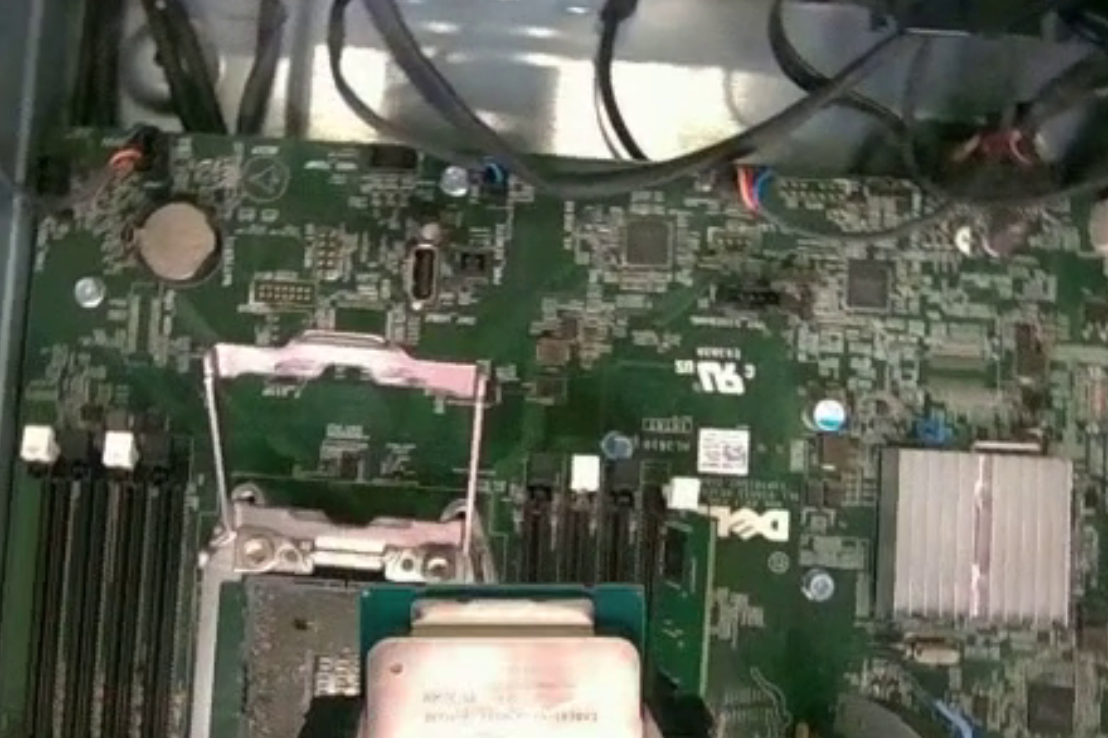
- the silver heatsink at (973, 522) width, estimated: 5 cm
